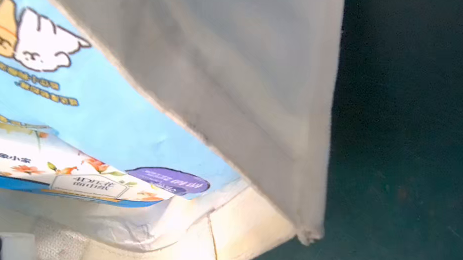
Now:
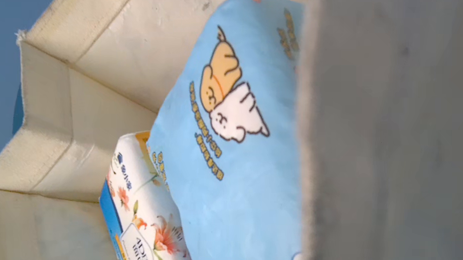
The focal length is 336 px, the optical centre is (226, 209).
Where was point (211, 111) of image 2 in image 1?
moved
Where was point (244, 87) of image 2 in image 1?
moved
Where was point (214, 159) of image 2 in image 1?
moved
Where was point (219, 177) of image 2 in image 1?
moved
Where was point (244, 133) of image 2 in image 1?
moved
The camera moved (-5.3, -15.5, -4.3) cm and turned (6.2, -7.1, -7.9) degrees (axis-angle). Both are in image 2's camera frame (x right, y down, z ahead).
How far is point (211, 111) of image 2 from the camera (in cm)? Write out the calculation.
Same point in image 1: it moved, so can't triangulate
Estimated depth ≈ 13.1 cm
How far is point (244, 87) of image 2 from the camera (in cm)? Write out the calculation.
Same point in image 1: it moved, so can't triangulate
Estimated depth ≈ 11.8 cm
